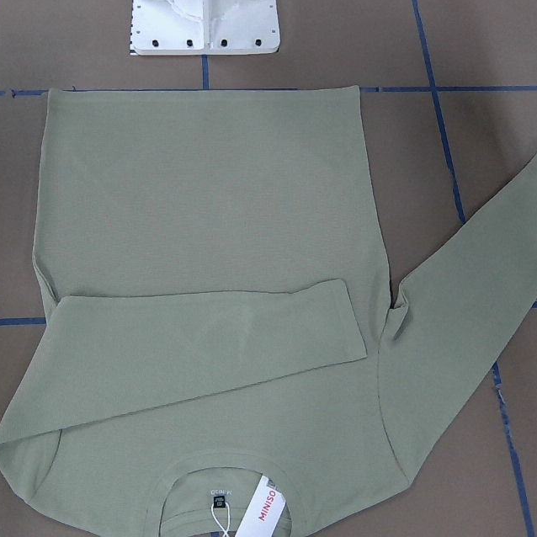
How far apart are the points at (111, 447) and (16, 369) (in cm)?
16.9
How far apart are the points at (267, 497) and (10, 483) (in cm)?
32.2
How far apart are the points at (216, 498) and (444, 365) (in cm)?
35.8
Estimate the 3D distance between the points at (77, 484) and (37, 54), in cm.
70.9
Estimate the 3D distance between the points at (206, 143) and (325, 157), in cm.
19.6
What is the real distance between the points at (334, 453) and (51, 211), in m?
0.538
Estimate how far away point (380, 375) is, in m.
0.801
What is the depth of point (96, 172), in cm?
91.9
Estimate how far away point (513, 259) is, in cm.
88.6
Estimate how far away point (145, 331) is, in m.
0.814
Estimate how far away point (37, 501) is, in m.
0.711
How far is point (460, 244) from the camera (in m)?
0.891
